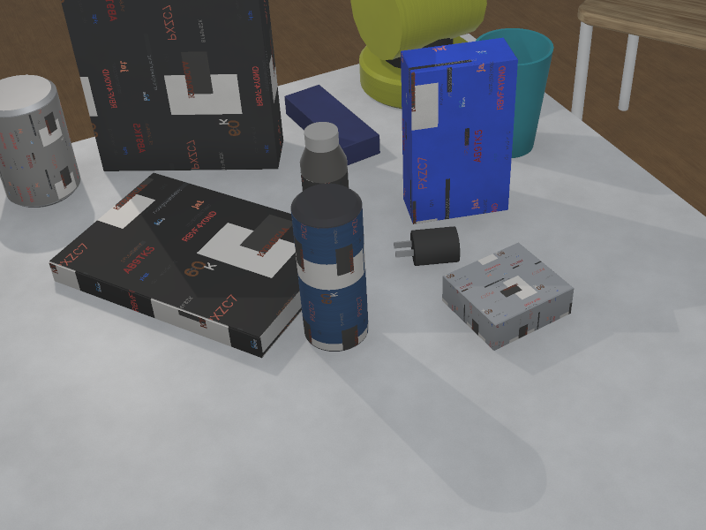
How far back from the lens is the spot at pixel (61,162)? 95.6 cm.
How far back from the lens is the charger at (431,246)? 86.0 cm.
How far back from the lens is the spot at pixel (69,288)? 87.7 cm.
How far back from the lens is the block at (335,112)? 103.9 cm.
